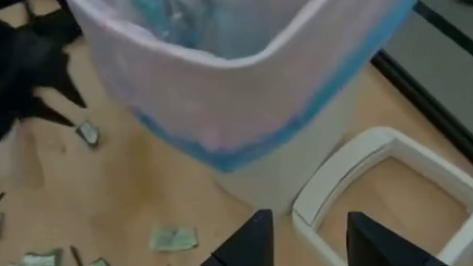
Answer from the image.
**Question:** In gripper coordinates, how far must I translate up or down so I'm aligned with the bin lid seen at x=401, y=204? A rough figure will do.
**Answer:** Go 6 in down.

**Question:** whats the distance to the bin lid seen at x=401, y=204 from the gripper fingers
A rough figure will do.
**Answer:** Distance is 14 in.

